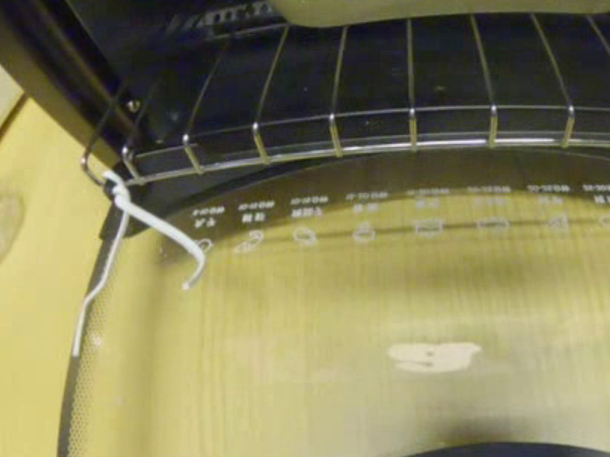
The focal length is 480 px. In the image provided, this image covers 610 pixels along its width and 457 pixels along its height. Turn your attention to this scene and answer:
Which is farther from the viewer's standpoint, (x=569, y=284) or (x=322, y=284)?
(x=322, y=284)

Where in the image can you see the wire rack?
[441, 94]

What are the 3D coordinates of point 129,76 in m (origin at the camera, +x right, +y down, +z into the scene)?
(-0.078, -0.074, 0.184)

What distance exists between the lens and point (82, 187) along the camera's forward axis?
255 millimetres

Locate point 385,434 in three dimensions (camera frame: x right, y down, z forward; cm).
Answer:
(2.3, 7.3, 13.4)

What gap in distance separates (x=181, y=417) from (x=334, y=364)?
62 millimetres

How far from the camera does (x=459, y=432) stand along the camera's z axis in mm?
128

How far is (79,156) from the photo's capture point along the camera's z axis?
0.894ft

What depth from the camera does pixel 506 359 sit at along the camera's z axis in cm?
13.7

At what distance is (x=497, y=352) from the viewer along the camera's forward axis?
13.9 centimetres

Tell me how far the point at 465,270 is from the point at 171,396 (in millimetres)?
120

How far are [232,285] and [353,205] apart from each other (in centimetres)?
5.8

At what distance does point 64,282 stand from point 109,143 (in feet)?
0.289

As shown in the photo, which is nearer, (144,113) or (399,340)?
(399,340)

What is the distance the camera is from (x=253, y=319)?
0.170 m

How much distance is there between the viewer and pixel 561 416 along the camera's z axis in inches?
4.75

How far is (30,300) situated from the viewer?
224 mm

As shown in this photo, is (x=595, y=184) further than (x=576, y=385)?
Yes
